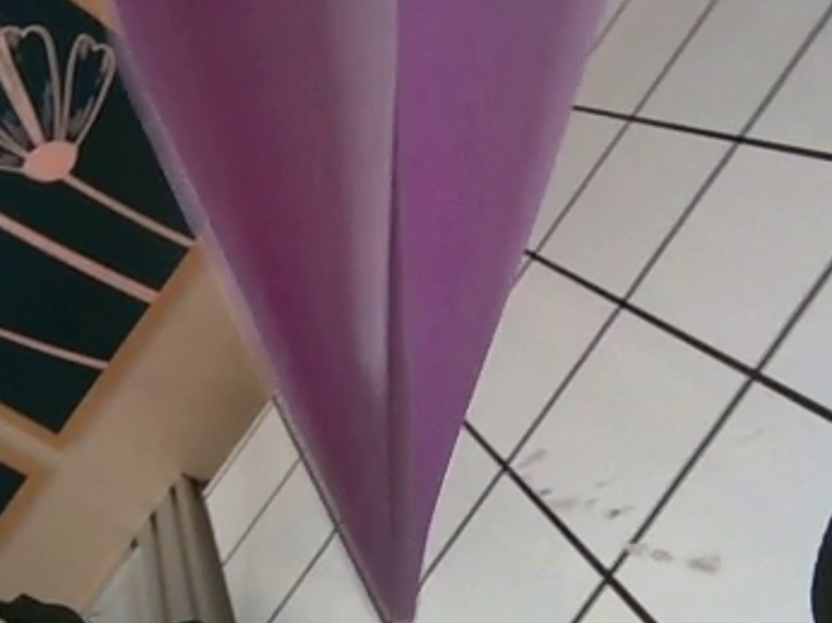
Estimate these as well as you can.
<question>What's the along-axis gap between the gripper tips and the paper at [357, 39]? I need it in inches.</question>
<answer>1.1</answer>
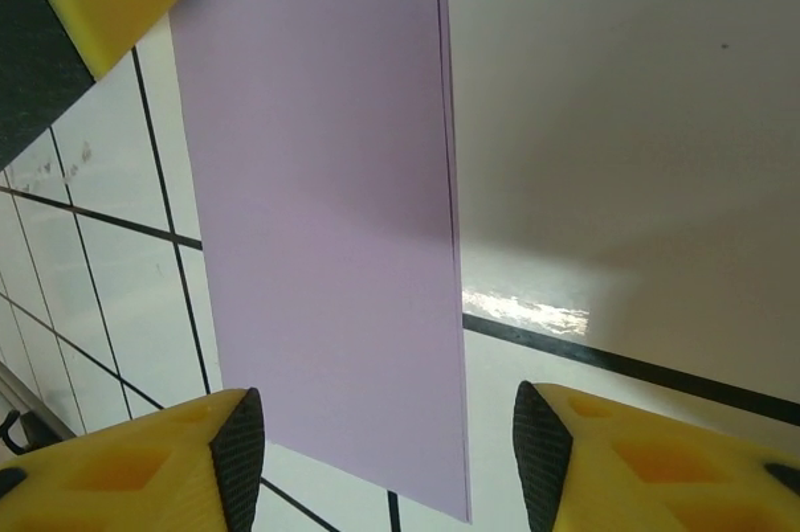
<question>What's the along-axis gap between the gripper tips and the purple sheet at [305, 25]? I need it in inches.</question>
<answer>2.5</answer>
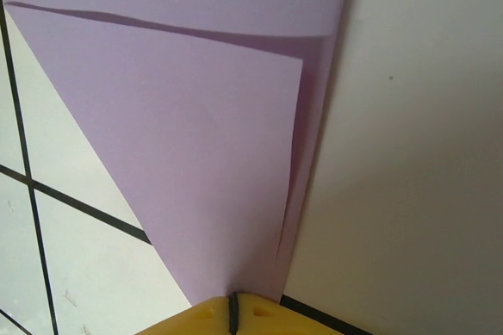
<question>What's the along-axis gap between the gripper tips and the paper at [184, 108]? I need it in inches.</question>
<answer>0.5</answer>
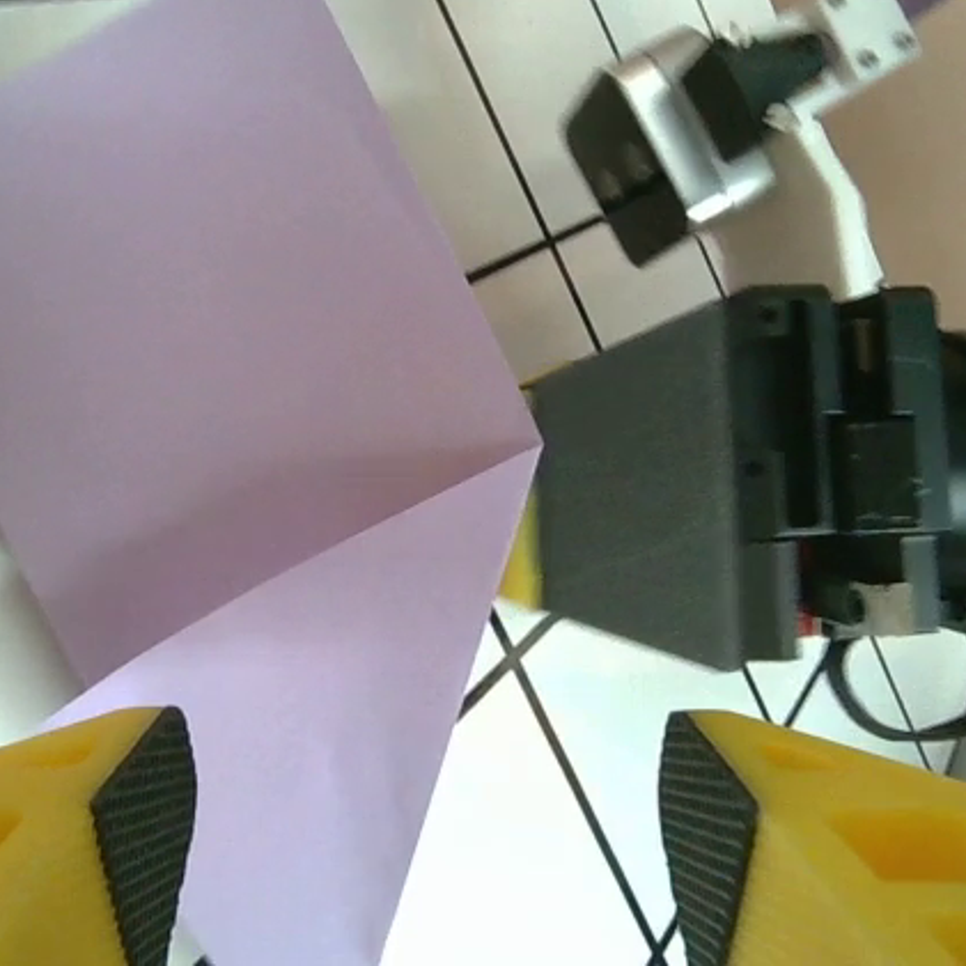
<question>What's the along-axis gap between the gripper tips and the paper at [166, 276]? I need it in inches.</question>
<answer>3.5</answer>
